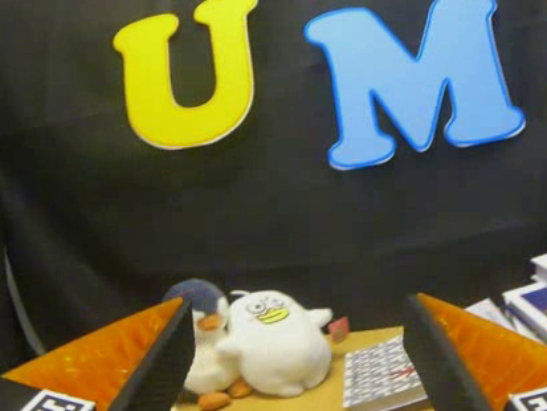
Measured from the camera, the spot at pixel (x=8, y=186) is 0.99 m away.
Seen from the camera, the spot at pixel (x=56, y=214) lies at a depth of 0.96 m.
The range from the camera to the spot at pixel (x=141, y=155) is 0.86 m.
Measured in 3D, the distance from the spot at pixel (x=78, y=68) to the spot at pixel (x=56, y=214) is 0.40 m.
